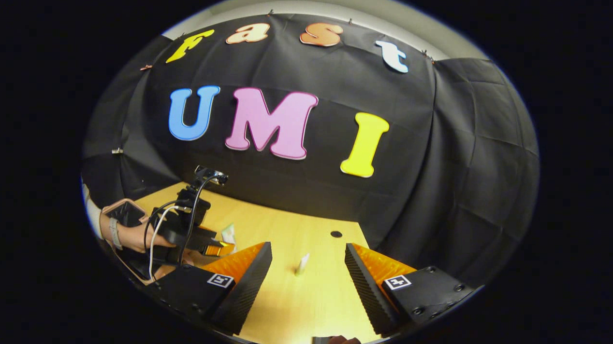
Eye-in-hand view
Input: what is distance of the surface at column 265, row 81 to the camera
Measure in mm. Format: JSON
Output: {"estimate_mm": 531}
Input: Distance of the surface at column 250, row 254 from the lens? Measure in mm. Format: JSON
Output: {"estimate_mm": 110}
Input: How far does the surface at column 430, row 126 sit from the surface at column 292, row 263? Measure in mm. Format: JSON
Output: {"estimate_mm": 952}
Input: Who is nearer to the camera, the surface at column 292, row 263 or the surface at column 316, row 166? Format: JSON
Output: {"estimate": "surface at column 292, row 263"}
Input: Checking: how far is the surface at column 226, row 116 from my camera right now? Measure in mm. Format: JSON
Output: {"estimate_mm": 576}
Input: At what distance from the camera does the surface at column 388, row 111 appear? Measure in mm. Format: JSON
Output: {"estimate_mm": 575}
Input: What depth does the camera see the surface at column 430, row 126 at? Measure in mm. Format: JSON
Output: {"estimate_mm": 587}
